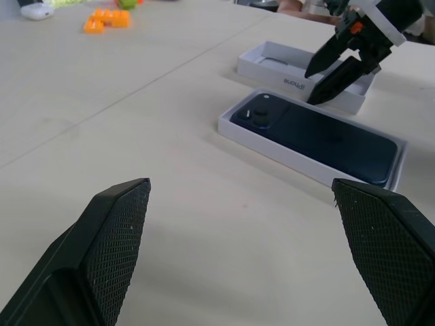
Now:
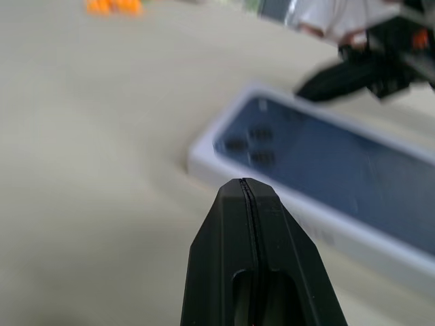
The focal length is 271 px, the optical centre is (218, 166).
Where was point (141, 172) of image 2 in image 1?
[172, 162]
